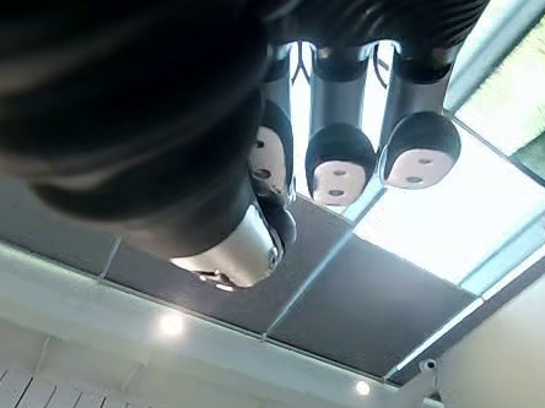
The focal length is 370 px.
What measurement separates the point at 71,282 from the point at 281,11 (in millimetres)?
2577

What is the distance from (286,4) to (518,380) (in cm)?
291.6

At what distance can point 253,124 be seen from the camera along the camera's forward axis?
7.5cm

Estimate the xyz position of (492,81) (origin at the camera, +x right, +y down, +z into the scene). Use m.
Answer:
(1.133, -0.630, 1.884)

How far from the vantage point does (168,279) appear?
242.1 centimetres

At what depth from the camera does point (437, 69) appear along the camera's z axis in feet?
0.35

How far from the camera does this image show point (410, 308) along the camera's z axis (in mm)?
2557

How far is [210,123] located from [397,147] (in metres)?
0.08

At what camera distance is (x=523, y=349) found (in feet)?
7.40

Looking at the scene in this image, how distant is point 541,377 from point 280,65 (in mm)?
2801

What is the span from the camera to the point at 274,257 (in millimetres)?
134

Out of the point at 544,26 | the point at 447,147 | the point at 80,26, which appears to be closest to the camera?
the point at 80,26

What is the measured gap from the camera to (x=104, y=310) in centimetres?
221.9

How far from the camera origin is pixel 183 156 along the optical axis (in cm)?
7.1

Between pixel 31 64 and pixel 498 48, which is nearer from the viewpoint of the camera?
pixel 31 64

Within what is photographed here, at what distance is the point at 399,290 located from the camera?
2.49m

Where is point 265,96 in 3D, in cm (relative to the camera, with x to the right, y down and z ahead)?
(-0.2, -3.1, 10.9)

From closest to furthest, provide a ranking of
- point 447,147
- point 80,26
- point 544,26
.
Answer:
point 80,26
point 447,147
point 544,26

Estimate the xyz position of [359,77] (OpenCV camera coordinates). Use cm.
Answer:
(2.9, -4.2, 12.6)

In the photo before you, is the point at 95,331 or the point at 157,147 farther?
the point at 95,331

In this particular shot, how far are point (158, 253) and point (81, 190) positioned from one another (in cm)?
2.9

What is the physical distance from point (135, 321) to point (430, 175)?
2.40m

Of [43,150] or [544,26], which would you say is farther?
[544,26]
